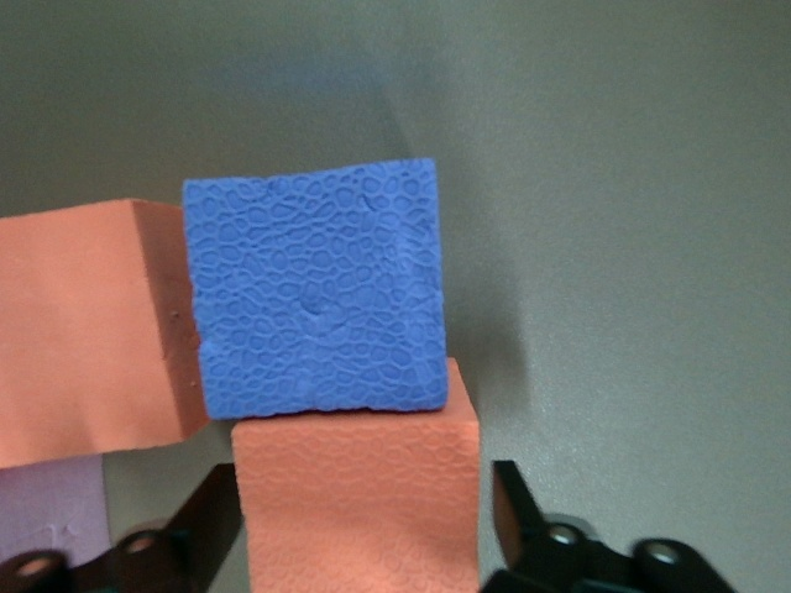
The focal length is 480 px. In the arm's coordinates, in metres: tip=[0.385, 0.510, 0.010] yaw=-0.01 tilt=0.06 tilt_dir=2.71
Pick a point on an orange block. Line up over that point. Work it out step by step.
Orange block: pixel (356, 493)
Spot straight below the gripper: (366, 472)
Error right in the image: about 0.004 m
Error up in the image: about 0.018 m (measured parallel to the ground, though from here the point appears below the landing spot)
Image right, in the arm's axes = (cos(yaw), sin(yaw)) = (cos(-0.01), sin(-0.01)) = (1.000, -0.010)
Image up, in the arm's axes = (-sin(yaw), cos(yaw)) = (0.010, 1.000)
Move = error right * image right + error up * image up = 0.004 * (1.000, -0.010) + 0.018 * (0.010, 1.000) = (0.004, 0.018) m
Goal = tip + move = (0.385, 0.510) + (0.004, 0.018) = (0.389, 0.528) m
Distance to move = sqrt(0.004^2 + 0.018^2) = 0.018 m
Already lined up (within 0.02 m)? 0.018 < 0.02, so yes
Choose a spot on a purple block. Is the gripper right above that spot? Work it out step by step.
Purple block: pixel (54, 509)
Spot straight below the gripper: (366, 472)
Error right in the image: about -0.103 m
Error up in the image: about -0.009 m
Image right, in the arm's axes = (cos(yaw), sin(yaw)) = (cos(-0.01), sin(-0.01)) = (1.000, -0.010)
Image up, in the arm's axes = (-sin(yaw), cos(yaw)) = (0.010, 1.000)
Move = error right * image right + error up * image up = -0.103 * (1.000, -0.010) + (-0.009) * (0.010, 1.000) = (-0.103, -0.008) m
Goal = tip + move = (0.385, 0.510) + (-0.103, -0.008) = (0.282, 0.502) m
Distance to move = sqrt((-0.103)^2 + (-0.008)^2) = 0.103 m
Lined up (within 0.02 m)? 0.103 >= 0.02, so no
